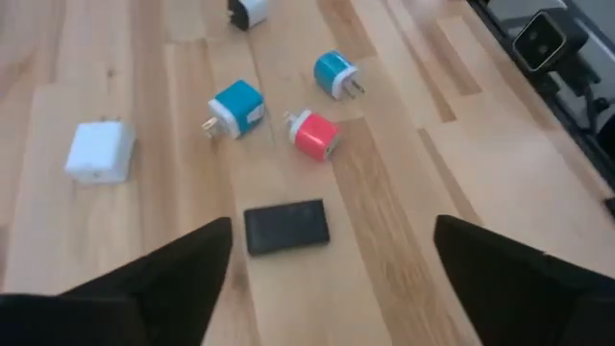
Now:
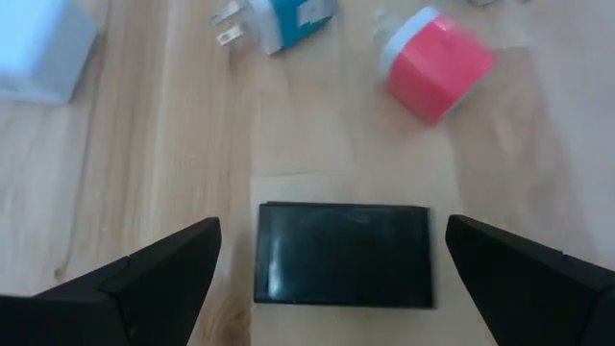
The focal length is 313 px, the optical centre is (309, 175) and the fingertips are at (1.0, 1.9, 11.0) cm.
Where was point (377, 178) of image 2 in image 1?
[299, 190]
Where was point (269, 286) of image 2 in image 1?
[255, 244]
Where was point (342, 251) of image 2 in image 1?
[286, 224]
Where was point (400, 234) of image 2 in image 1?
[312, 212]
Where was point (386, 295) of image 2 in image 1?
[309, 239]
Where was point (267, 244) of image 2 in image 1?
[249, 228]
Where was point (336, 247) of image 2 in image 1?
[283, 223]
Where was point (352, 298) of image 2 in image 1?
[293, 243]
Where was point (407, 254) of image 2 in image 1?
[316, 219]
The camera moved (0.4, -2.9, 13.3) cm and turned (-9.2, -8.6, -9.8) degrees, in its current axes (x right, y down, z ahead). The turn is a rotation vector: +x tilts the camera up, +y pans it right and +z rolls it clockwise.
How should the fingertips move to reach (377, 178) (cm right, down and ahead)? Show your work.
Same point in image 1: (299, 190)
Lens distortion: small
With the camera's turn undone = (299, 190) rotated by (9.2, 8.6, 9.8) degrees = (348, 142)
Parallax in y = 142 − 178 = -36 px
Pixels from centre = 142 − 175 = -33 px
Depth = (focal length × move down − pixels from centre × move ahead) ÷ parallax = (313 × (-2.9) − (-33) × 13.3) ÷ (-36) = (-907.7 − (-438.9)) ÷ (-36) = -468.8 ÷ (-36) = 13.0 cm
Right of the camera = (x − centre x) × depth ÷ focal length = (377 − 309) × 13.0 ÷ 313 = 2.8 cm
Down from the camera = (y − centre y) × depth ÷ focal length = (178 − 175) × 13.0 ÷ 313 = 0.1 cm
Offset = (right, down, depth) − fingertips = (2.8, 0.1, 13.0) − (1.0, 1.9, 11.0) = (1.8, -1.8, 2.0) cm
Between the fingers? no
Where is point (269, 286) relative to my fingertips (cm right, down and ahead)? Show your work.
Same point in image 1: (255, 244)
Lens distortion: small
With the camera's turn undone = (255, 244) rotated by (9.2, 8.6, 9.8) degrees = (297, 186)
Parallax in y = 186 − 286 = -100 px
Pixels from centre = 186 − 175 = 11 px
Depth = (focal length × move down − pixels from centre × move ahead) ÷ parallax = (313 × (-2.9) − 11 × 13.3) ÷ (-100) = (-907.7 − 146.3) ÷ (-100) = -1054 ÷ (-100) = 10.5 cm
Right of the camera = (x − centre x) × depth ÷ focal length = (269 − 309) × 10.5 ÷ 313 = -1.3 cm
Down from the camera = (y − centre y) × depth ÷ focal length = (286 − 175) × 10.5 ÷ 313 = 3.7 cm
Offset = (right, down, depth) − fingertips = (-1.3, 3.7, 10.5) − (1.0, 1.9, 11.0) = (-2.3, 1.8, -0.5) cm
Between the fingers? maybe
